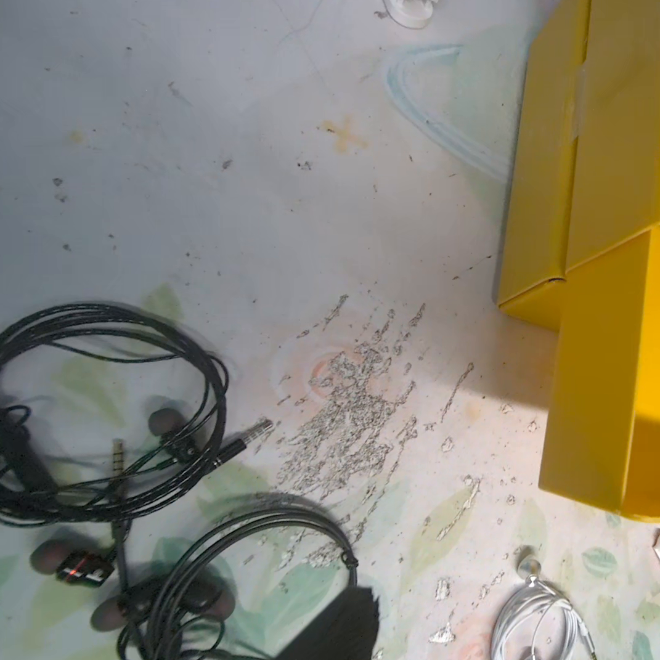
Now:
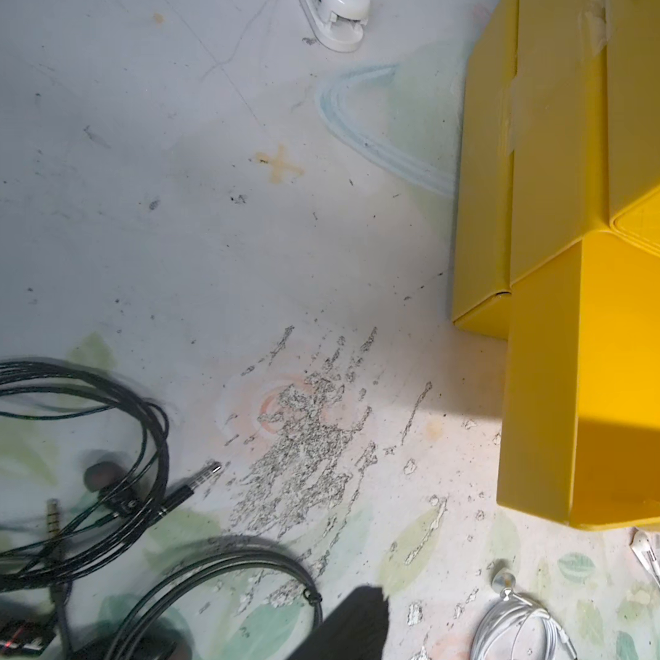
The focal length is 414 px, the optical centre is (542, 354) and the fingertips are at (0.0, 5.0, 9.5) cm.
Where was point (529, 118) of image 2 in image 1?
[597, 104]
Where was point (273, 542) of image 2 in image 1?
[315, 504]
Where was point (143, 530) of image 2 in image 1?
[199, 478]
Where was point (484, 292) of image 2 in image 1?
[536, 277]
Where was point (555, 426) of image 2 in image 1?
[609, 417]
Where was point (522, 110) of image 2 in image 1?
[589, 97]
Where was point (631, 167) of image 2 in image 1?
out of view
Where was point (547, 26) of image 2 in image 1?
[624, 13]
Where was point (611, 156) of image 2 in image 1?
out of view
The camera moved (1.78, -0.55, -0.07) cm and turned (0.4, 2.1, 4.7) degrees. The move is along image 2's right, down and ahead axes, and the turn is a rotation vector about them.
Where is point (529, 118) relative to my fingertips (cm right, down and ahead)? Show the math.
In image 1: (597, 104)
Lens distortion: small
Corrected for the turn = (597, 104) rotated by (-0.4, -2.1, -4.7) degrees = (561, 106)
Shift in x = 561 - 529 = 32 px
Pixels from centre = 561 - 542 = 19 px
Depth = (focal length * move right - pixels from centre * move ahead) / shift = (414 * 1.78 - 19 * (-0.07)) / 32 = (736.92 - (-1.33)) / 32 = 738.25 / 32 = 23.1 cm
Right of the camera ≈ -0.7 cm
Down from the camera ≈ -12.4 cm
From the fingertips = (right, down, depth) - fingertips = (-0.7, -12.4, 23.1) - (0.0, 5.0, 9.5) = (-0.7, -17.4, 13.6) cm
Would the fingertips close on that exact spot? no
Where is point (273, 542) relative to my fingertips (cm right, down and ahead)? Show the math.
In image 1: (315, 504)
Lens distortion: small
Corrected for the turn = (315, 504) rotated by (-0.4, -2.1, -4.7) degrees = (308, 530)
Shift in x = 308 - 273 = 35 px
Pixels from centre = 308 - 542 = -234 px
Depth = (focal length * move right - pixels from centre * move ahead) / shift = (414 * 1.78 - (-234) * (-0.07)) / 35 = (736.92 - 16.38) / 35 = 720.54 / 35 = 20.6 cm
Right of the camera ≈ -13.3 cm
Down from the camera ≈ 8.7 cm
From the fingertips = (right, down, depth) - fingertips = (-13.3, 8.7, 20.6) - (0.0, 5.0, 9.5) = (-13.3, 3.7, 11.1) cm
Would the fingertips close on that exact spot? no
